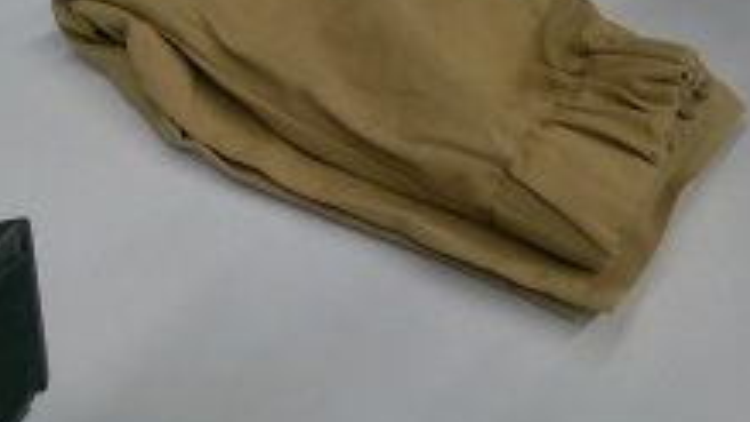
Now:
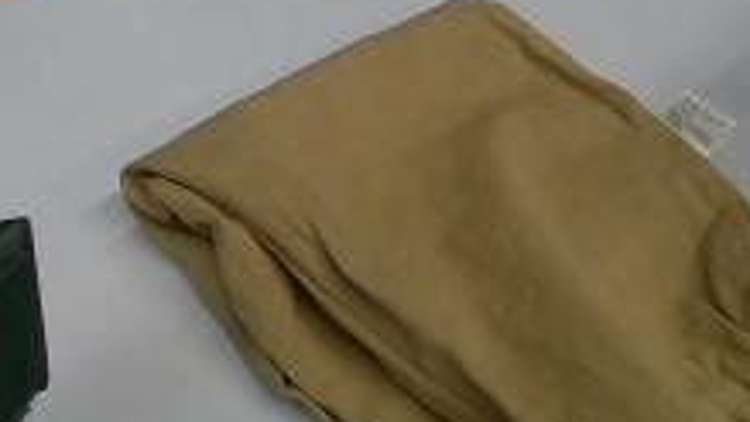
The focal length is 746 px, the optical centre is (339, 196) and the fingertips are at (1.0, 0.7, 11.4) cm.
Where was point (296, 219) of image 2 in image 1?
[188, 12]
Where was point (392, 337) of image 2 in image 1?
[265, 91]
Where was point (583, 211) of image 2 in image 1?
[440, 7]
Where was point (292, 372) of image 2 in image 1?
[188, 126]
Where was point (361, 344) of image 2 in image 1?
[243, 103]
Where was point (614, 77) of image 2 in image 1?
out of view
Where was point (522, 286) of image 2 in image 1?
[374, 48]
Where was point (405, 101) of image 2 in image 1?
out of view
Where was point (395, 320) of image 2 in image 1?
[264, 74]
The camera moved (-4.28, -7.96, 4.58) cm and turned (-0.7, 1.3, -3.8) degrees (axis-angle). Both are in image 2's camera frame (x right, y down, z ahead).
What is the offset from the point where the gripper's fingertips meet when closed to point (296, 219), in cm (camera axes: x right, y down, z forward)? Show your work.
Match in image 1: (188, 12)
Lens distortion: small
Corrected for the turn = (188, 12) rotated by (0.7, -1.3, 3.8) degrees = (183, -9)
Disparity in y = -9 - 219 = -228 px
Pixels from centre = -9 - 196 = -205 px
Depth = (focal length * move down - pixels from centre * move ahead) / disparity = (746 * (-7.96) - (-205) * 4.58) / (-228) = (-5938.16 - (-938.9)) / (-228) = -4999.26 / (-228) = 21.9 cm
Right of the camera = (x - centre x) * depth / focal length = (296 - 339) * 21.9 / 746 = -1.3 cm
Down from the camera = (y - centre y) * depth / focal length = (219 - 196) * 21.9 / 746 = 0.7 cm
From the fingertips = (right, down, depth) - fingertips = (-1.3, 0.7, 21.9) - (1.0, 0.7, 11.4) = (-2.3, 0.0, 10.5) cm
Between the fingers? no
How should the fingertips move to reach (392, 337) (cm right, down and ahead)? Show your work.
Match in image 1: (265, 91)
Lens distortion: small
Corrected for the turn = (265, 91) rotated by (0.7, -1.3, 3.8) degrees = (255, 76)
Disparity in y = 76 - 337 = -261 px
Pixels from centre = 76 - 196 = -120 px
Depth = (focal length * move down - pixels from centre * move ahead) / disparity = (746 * (-7.96) - (-120) * 4.58) / (-261) = (-5938.16 - (-549.6)) / (-261) = -5388.56 / (-261) = 20.6 cm
Right of the camera = (x - centre x) * depth / focal length = (392 - 339) * 20.6 / 746 = 1.5 cm
Down from the camera = (y - centre y) * depth / focal length = (337 - 196) * 20.6 / 746 = 3.9 cm
From the fingertips = (right, down, depth) - fingertips = (1.5, 3.9, 20.6) - (1.0, 0.7, 11.4) = (0.5, 3.2, 9.2) cm
Between the fingers? no
